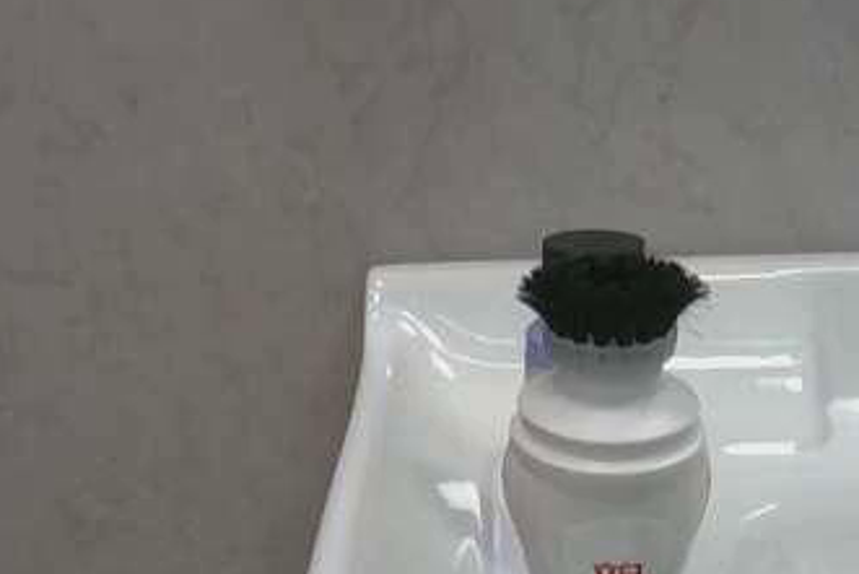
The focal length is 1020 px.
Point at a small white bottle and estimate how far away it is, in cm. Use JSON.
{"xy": [603, 463], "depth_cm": 21.2}
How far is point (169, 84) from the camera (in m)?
0.491
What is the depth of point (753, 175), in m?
0.491
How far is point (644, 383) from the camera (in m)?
0.213
